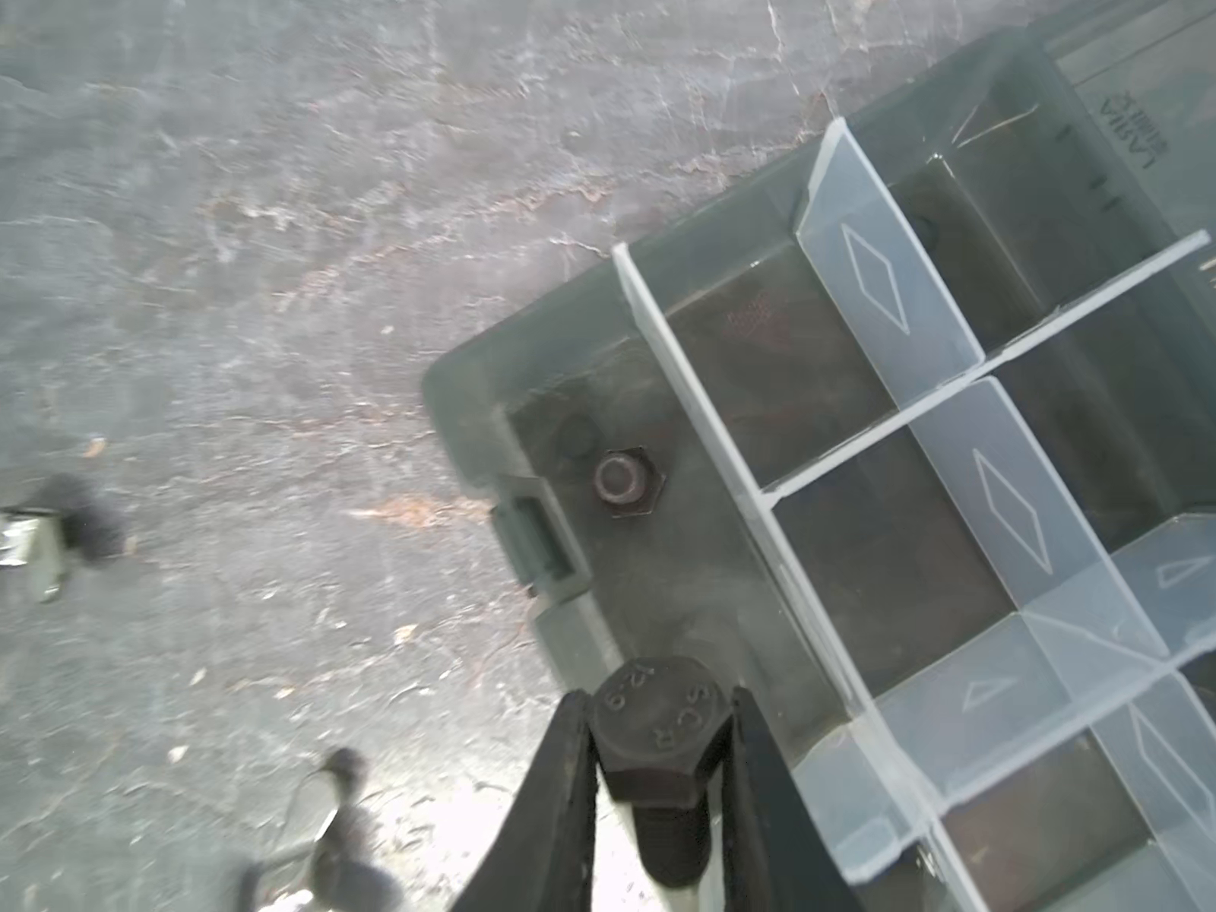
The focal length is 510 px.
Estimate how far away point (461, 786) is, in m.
0.173
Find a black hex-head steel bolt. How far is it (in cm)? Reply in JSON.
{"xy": [660, 707], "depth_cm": 8.2}
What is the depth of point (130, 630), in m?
0.186
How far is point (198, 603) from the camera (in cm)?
18.6
